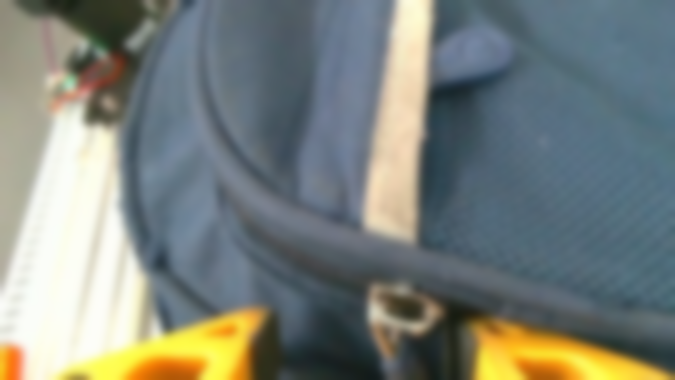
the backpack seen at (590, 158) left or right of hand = right
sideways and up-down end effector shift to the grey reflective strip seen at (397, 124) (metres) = 0.005 to the right, then 0.044 up
